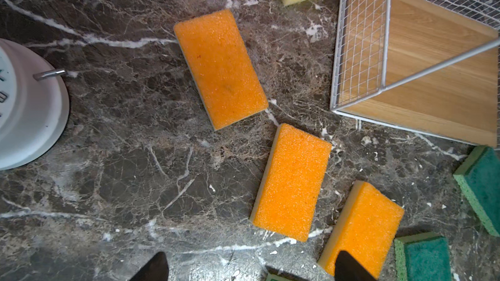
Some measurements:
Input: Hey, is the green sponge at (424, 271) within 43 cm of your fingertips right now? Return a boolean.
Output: True
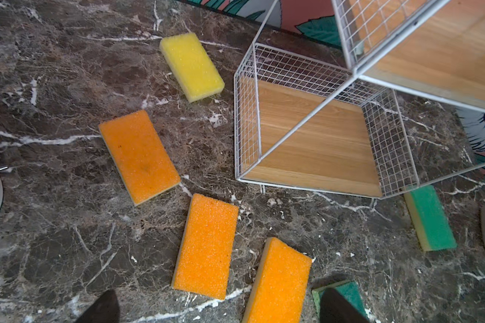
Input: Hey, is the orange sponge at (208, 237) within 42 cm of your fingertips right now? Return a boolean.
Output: True
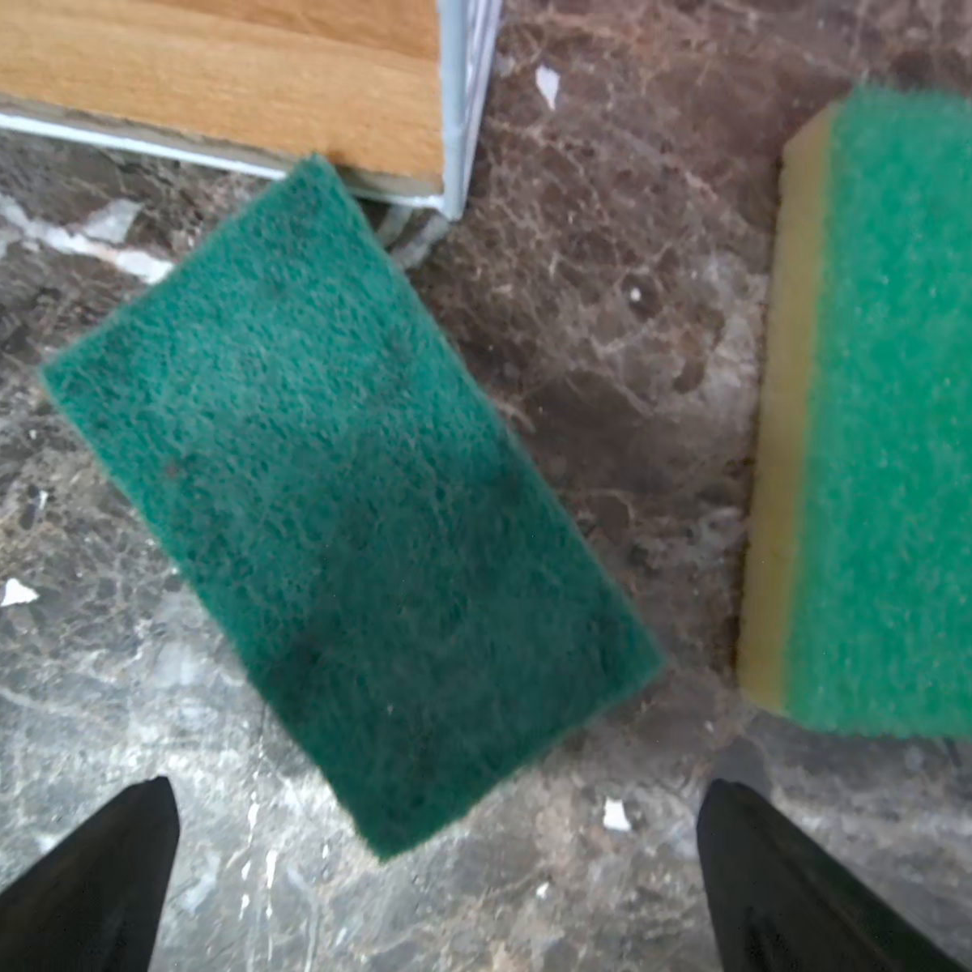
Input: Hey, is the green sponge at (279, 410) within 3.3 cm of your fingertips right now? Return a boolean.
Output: False
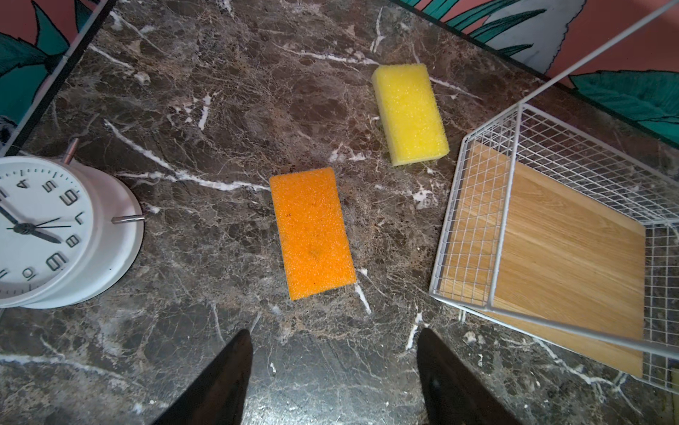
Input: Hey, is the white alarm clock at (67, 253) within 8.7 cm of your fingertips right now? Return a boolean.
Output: False
